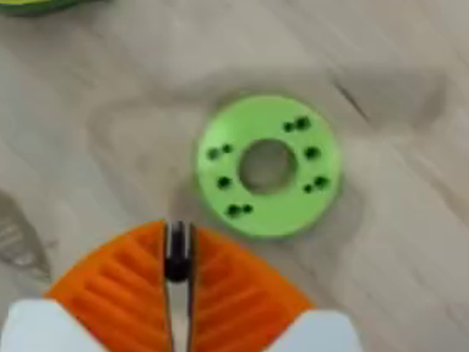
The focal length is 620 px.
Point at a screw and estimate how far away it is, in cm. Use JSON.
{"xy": [179, 259], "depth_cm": 18.1}
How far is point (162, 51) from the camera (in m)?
0.396
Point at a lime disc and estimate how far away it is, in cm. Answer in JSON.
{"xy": [269, 164], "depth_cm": 40.4}
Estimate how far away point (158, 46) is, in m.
0.396
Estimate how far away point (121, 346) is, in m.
0.155
